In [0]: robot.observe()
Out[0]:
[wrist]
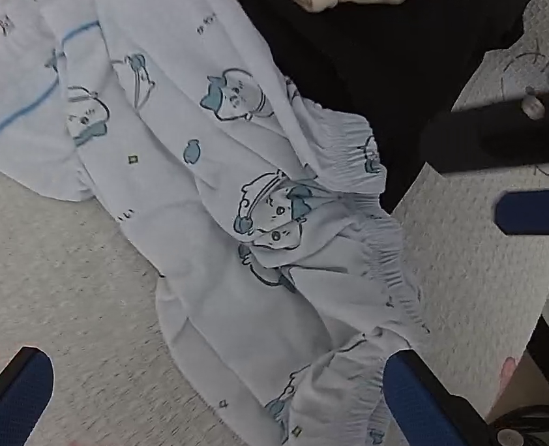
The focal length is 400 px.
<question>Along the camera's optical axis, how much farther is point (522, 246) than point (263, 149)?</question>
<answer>about 9.1 centimetres</answer>
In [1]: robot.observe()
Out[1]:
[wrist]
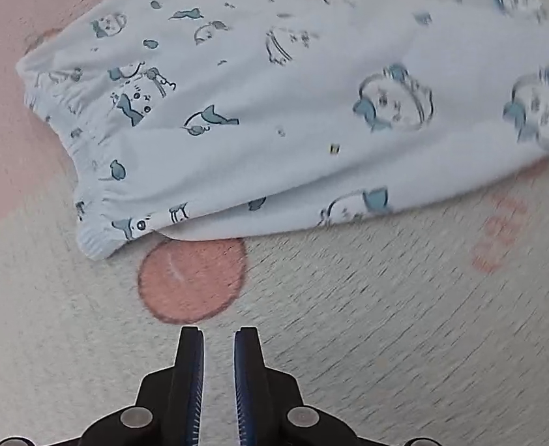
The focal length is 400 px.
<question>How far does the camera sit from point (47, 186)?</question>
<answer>about 24.3 centimetres</answer>
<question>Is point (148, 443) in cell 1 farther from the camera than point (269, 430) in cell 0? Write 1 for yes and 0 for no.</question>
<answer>0</answer>
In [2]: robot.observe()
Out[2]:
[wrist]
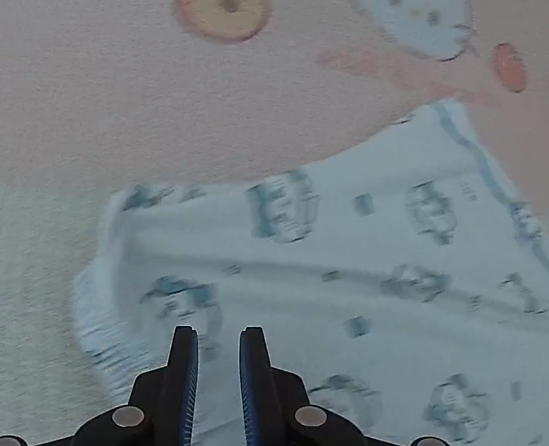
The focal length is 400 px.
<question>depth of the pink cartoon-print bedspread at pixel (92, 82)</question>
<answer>about 21.8 centimetres</answer>
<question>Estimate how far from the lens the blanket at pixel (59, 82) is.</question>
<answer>about 21.1 centimetres</answer>
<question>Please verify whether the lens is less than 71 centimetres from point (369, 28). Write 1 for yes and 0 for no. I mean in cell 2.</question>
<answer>1</answer>
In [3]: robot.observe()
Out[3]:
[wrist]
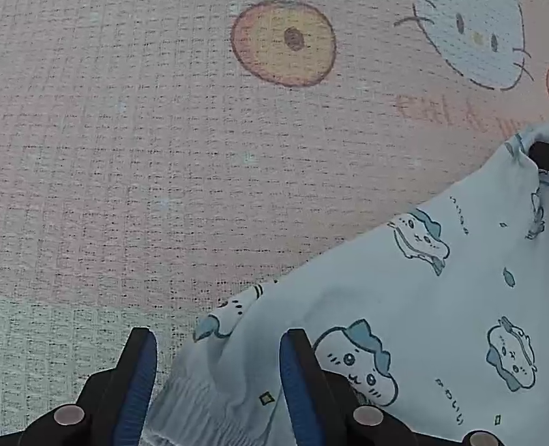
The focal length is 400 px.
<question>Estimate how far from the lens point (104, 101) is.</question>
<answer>about 19.7 centimetres</answer>
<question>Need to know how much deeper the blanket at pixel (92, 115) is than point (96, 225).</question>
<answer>about 2.8 centimetres</answer>
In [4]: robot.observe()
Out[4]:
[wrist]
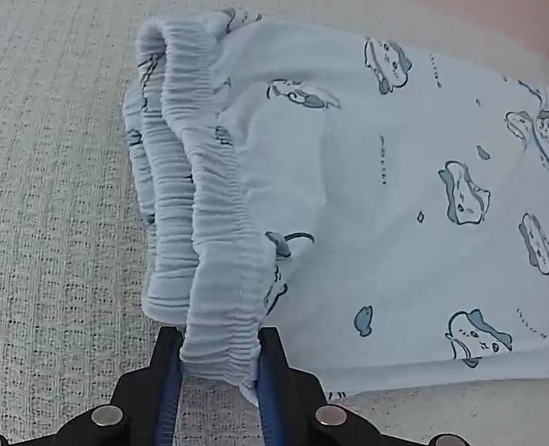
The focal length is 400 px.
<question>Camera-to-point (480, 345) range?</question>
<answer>about 15.9 centimetres</answer>
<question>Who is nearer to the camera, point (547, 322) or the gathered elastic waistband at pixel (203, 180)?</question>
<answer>the gathered elastic waistband at pixel (203, 180)</answer>
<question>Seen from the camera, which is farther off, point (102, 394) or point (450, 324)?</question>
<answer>point (450, 324)</answer>
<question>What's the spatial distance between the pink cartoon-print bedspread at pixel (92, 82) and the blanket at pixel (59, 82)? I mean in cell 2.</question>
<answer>about 2.1 centimetres</answer>
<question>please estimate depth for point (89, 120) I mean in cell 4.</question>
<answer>about 14.4 centimetres</answer>
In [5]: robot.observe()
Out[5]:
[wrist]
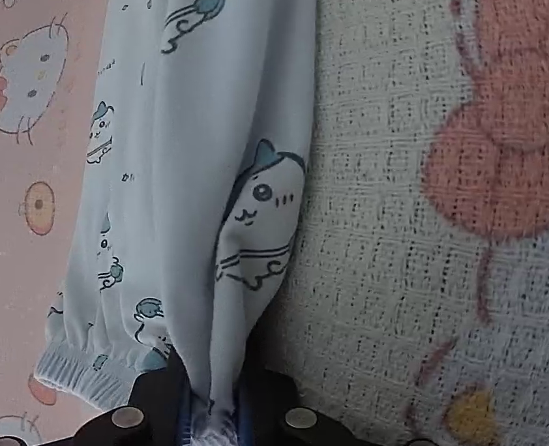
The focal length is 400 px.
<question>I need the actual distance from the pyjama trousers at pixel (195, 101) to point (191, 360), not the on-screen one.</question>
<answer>about 6.3 centimetres</answer>
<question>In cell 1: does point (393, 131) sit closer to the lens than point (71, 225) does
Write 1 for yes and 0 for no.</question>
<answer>1</answer>
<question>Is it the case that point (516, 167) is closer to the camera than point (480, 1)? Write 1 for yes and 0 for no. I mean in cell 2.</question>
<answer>1</answer>
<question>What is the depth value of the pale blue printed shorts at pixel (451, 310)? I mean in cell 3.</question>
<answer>about 17.3 centimetres</answer>
